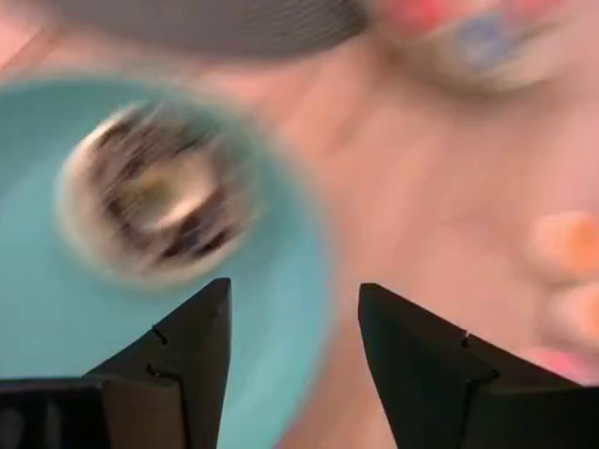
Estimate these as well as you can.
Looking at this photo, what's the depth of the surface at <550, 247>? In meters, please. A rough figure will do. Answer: 0.28
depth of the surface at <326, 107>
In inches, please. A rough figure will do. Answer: 9
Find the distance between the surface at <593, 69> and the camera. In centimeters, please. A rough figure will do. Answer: 35
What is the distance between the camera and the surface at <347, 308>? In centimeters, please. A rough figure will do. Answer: 21
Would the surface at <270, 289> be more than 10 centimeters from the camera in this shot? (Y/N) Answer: Y.
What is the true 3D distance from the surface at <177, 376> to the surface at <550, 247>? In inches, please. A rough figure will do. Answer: 11
